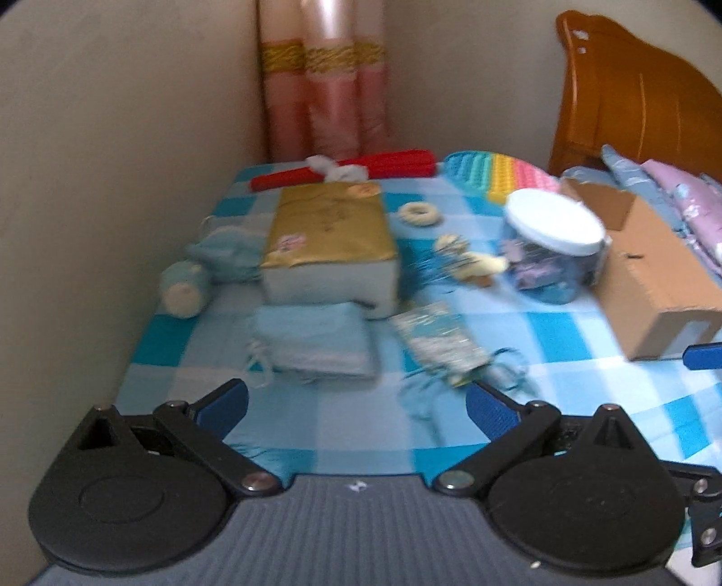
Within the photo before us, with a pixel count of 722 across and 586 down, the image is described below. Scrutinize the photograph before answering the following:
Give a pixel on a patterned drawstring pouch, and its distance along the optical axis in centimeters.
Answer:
(437, 342), 21.9 centimeters

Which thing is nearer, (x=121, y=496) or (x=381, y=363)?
(x=121, y=496)

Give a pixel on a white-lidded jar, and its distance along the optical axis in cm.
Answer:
(553, 243), 23.8 cm

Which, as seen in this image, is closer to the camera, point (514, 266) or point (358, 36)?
point (514, 266)

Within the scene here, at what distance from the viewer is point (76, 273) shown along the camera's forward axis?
17.1cm

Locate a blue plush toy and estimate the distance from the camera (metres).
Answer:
(216, 257), 0.277 metres

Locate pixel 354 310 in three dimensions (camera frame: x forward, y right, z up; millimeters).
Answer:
(231, -2, -5)

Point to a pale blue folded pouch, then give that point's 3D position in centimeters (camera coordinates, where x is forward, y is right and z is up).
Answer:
(311, 342), at (21.4, -3.0, -2.5)

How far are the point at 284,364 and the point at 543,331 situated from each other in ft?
0.681

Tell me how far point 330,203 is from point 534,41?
117.8 centimetres

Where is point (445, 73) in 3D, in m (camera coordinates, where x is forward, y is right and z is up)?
(0.931, 0.300, 0.788)

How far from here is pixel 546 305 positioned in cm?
27.5

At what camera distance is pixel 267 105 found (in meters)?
0.573

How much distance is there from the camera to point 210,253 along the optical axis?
27.7cm

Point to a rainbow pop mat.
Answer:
[496, 173]

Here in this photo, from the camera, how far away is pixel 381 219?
0.852 feet

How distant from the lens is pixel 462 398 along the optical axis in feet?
0.693

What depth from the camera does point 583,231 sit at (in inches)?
9.51

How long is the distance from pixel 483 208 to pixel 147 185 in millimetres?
391

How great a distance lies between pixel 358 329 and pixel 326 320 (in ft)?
0.074

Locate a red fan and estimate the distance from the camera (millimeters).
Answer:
(383, 164), 464 millimeters

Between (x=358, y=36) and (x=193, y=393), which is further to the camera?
(x=358, y=36)

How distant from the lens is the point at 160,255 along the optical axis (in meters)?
0.288
